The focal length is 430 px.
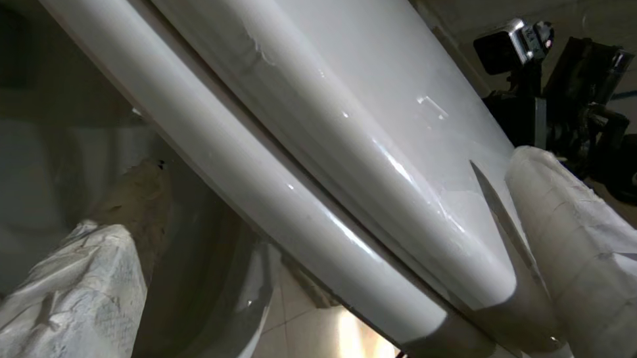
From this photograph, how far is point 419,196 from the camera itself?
0.080 metres

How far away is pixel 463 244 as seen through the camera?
8.4cm

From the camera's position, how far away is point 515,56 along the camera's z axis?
379mm

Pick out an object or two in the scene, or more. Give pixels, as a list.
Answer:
- closed lid (378, 100)

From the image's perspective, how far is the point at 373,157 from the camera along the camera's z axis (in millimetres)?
74
